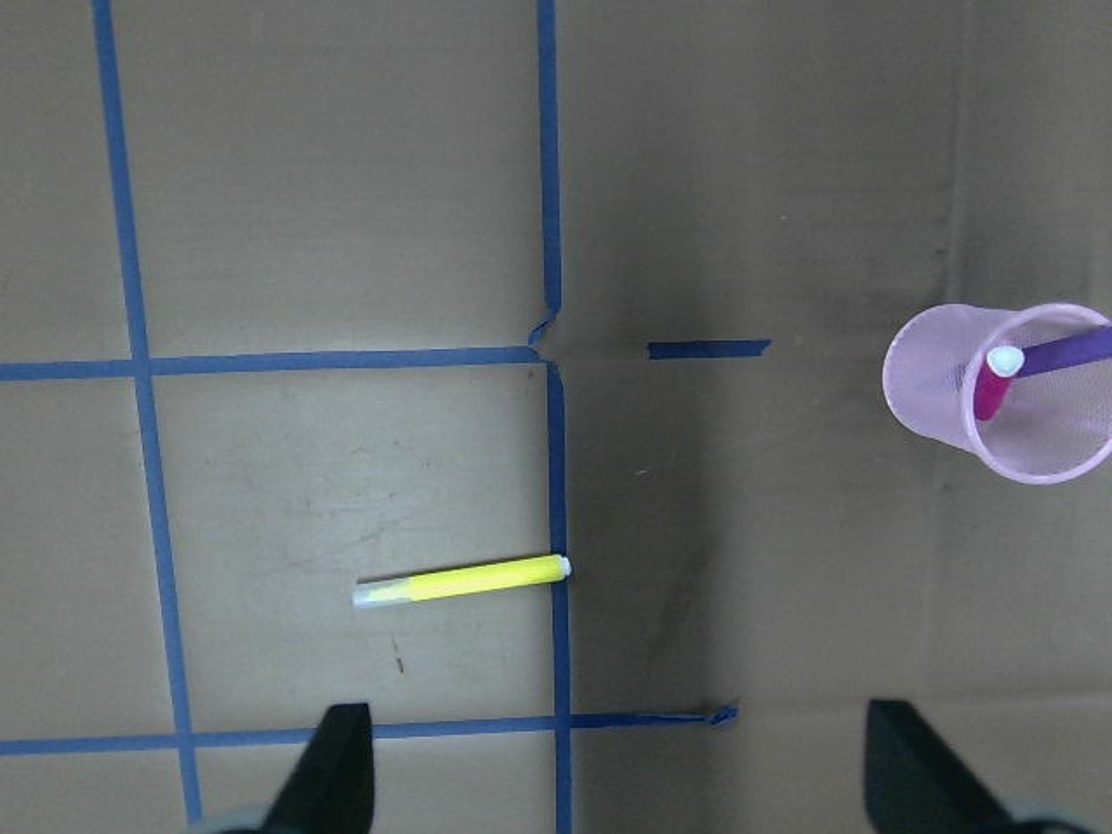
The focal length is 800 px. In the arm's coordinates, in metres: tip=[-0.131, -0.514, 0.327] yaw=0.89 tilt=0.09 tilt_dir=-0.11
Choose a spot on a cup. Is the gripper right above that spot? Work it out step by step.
Cup: pixel (930, 409)
Spot straight below the gripper: (555, 419)
Gap right in the image ≈ 0.202 m
Gap up in the image ≈ 0.012 m
Image right, in the arm's axes = (cos(yaw), sin(yaw)) = (cos(0.89), sin(0.89)) = (0.629, 0.777)
Image up, in the arm's axes = (-sin(yaw), cos(yaw)) = (-0.777, 0.629)
Move = gap right * image right + gap up * image up = 0.202 * (0.629, 0.777) + 0.012 * (-0.777, 0.629) = (0.118, 0.165) m
New position = tip + move = (-0.131, -0.514) + (0.118, 0.165) = (-0.013, -0.349) m
Distance to move = sqrt(0.118^2 + 0.165^2) = 0.203 m
Lined up (within 0.02 m)? 0.203 >= 0.02, so no
